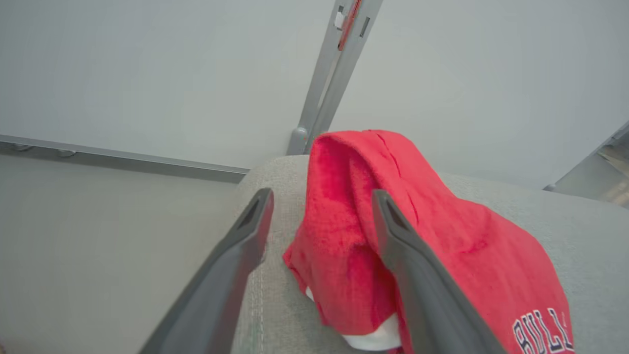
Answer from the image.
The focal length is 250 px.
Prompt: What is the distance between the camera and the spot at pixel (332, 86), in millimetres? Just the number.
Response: 557

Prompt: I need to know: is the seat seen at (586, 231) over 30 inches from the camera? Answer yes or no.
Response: no

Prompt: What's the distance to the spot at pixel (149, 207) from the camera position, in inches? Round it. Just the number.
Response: 23

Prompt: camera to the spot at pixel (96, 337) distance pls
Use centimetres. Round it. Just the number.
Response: 39

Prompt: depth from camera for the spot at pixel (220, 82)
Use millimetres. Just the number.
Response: 512

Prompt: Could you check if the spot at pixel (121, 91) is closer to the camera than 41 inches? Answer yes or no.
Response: yes

